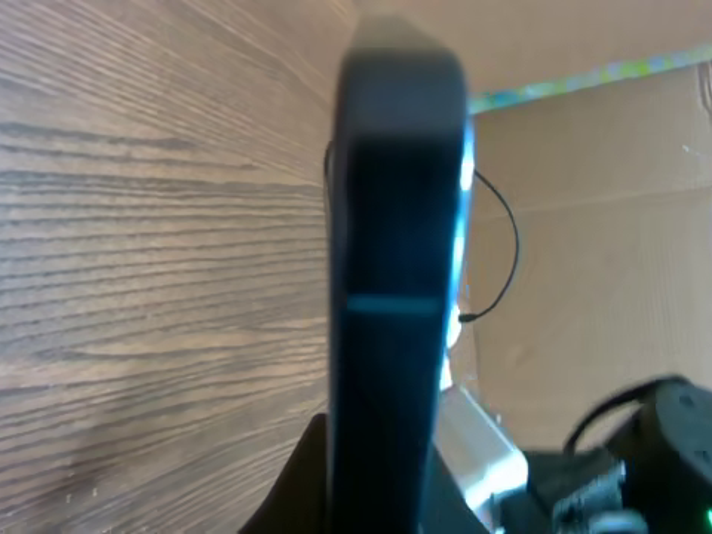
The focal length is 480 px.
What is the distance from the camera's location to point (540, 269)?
3.083 ft

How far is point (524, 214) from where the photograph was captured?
95.5 centimetres

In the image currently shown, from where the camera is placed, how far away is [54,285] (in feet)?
0.70

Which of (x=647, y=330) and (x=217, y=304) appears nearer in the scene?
(x=217, y=304)

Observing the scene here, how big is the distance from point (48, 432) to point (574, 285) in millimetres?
893

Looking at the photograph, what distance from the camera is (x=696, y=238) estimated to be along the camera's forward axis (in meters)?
0.82

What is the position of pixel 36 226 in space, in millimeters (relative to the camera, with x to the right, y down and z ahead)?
(-142, -18, 210)

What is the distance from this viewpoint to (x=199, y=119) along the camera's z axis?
0.32 meters

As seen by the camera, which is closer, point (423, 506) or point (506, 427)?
point (423, 506)

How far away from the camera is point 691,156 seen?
82.7 cm

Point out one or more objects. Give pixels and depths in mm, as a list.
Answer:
- phone (390, 223): 43 mm
- cardboard wall (614, 223): 880 mm

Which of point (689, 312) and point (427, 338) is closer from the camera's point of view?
point (427, 338)

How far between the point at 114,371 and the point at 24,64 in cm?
14.9

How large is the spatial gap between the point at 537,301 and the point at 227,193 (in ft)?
2.51

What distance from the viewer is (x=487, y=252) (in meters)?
0.99

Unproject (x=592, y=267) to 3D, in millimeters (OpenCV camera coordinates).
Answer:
(438, 1, 897)

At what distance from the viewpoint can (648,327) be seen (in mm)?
853

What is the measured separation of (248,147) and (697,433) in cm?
31.5
